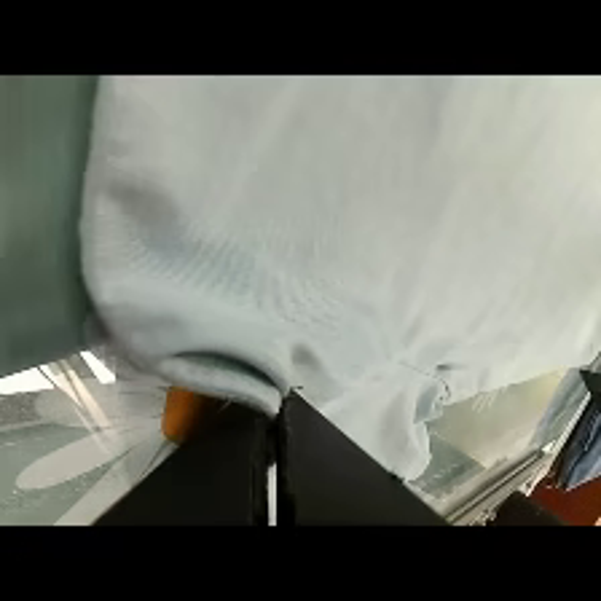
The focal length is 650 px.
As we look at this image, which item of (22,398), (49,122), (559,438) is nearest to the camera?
(49,122)

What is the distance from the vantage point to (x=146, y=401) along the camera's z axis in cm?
17.5

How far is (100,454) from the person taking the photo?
0.17 metres

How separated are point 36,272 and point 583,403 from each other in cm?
91.1

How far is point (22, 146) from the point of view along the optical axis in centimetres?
11.3

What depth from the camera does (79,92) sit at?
11.6 centimetres

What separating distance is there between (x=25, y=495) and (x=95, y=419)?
24 millimetres

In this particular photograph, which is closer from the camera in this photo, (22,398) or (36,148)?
(36,148)

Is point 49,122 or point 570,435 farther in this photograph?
point 570,435

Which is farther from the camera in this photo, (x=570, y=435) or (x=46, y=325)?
(x=570, y=435)

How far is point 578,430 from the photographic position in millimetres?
1024

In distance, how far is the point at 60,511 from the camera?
172 mm

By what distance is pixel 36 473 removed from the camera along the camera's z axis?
15.9 centimetres

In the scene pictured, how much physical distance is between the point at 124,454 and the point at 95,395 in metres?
0.03

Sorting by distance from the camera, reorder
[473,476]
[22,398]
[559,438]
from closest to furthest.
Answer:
[22,398], [473,476], [559,438]

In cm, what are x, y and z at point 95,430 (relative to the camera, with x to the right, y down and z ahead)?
(-4.8, 3.1, 16.7)

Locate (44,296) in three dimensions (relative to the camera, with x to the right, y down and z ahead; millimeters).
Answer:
(-48, -3, 131)

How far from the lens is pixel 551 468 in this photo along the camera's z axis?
1046 mm

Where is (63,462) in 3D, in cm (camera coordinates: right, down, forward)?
(-5.5, 3.9, 16.4)

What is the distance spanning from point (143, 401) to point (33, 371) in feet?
0.13

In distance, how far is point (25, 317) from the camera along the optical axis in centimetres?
13.1
